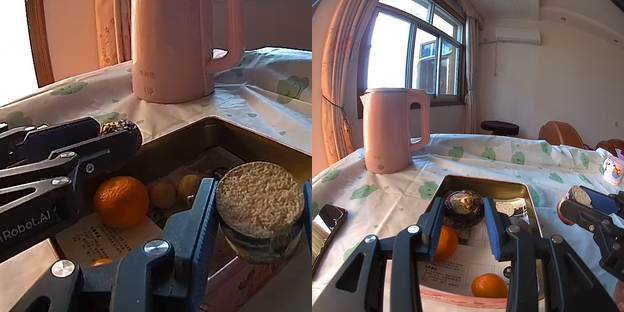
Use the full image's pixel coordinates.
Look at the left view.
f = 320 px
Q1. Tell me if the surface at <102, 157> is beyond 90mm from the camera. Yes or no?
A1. Yes.

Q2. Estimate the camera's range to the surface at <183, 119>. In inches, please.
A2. Approximately 16.6in.

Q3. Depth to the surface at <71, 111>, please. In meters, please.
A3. Approximately 0.486m.

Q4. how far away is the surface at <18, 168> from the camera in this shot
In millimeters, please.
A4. Approximately 137mm.

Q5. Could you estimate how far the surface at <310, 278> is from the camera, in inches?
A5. Approximately 7.2in.

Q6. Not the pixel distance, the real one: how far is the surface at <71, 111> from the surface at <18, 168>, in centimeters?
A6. Approximately 36.4cm.

